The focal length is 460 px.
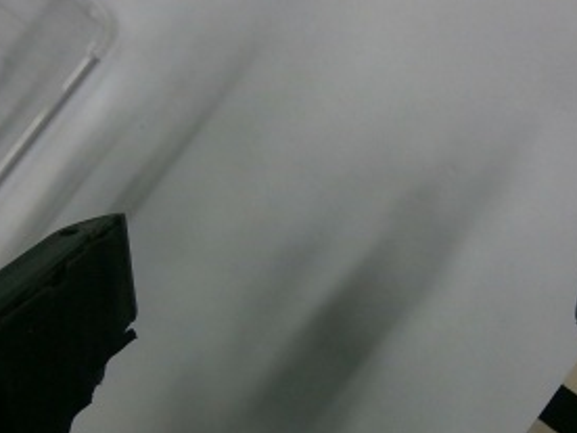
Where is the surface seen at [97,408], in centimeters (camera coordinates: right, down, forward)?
(-6.2, 6.3, 15.1)

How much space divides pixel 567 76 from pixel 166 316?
0.16m

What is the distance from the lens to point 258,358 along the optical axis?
0.15 meters

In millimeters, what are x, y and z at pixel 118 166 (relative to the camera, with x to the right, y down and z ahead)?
(-56, -16, 152)

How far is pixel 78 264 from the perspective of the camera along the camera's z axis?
7.3 cm

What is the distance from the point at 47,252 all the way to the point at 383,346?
111 mm

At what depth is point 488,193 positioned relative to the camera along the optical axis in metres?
0.15

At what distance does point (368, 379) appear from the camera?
0.495 ft

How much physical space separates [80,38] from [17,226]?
0.213ft

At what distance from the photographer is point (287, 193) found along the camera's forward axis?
15.2 cm

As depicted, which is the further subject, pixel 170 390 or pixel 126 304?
pixel 170 390

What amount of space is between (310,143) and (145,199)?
58 millimetres

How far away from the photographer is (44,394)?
6.6 centimetres

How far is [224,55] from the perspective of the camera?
6.00 inches

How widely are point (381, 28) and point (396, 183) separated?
0.05 meters

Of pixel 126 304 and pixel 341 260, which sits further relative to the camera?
pixel 341 260

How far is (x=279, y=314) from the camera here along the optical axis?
15.1 cm

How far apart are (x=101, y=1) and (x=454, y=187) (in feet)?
0.44

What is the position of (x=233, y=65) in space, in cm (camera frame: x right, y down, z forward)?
(-1.8, -5.0, 15.2)

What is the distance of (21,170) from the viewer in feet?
0.50

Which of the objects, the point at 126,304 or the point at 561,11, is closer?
the point at 126,304
